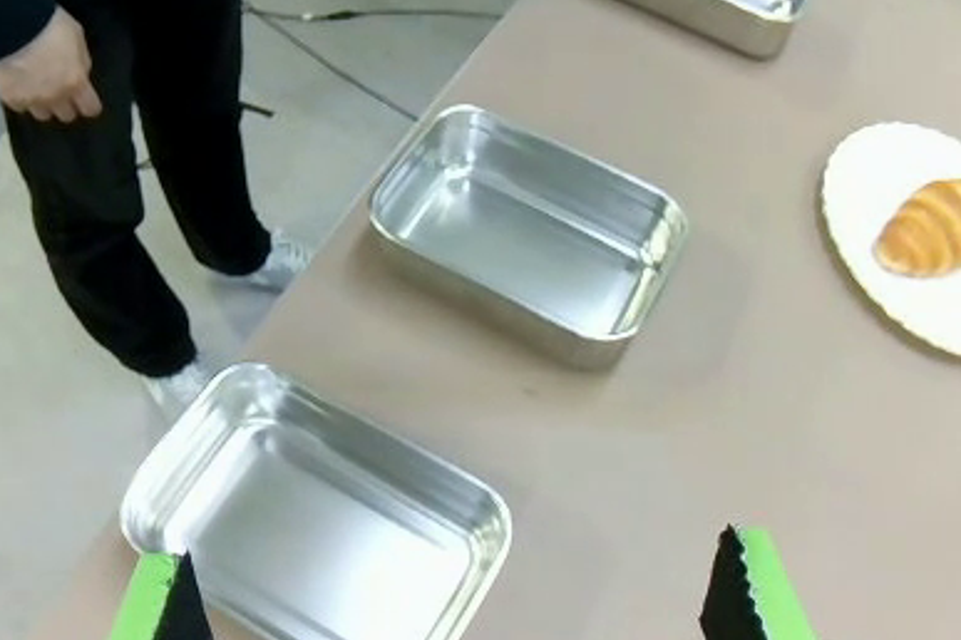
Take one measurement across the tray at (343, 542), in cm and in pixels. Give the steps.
True size ≈ 13.0 cm
Edge pixels: (253, 629), (376, 428)
Size in pixels = √((376 − 253)² + (629 − 428)²) = 236 px
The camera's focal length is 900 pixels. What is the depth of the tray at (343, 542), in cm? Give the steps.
Depth = focal length × true size / size in pixels = 900 × 13.0 / 236 = 49.6 cm
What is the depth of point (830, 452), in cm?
53.4
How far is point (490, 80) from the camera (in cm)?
68.9
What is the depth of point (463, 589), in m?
0.479
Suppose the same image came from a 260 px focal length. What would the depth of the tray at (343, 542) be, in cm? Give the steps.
Depth = focal length × true size / size in pixels = 260 × 13.0 / 236 = 14.3 cm
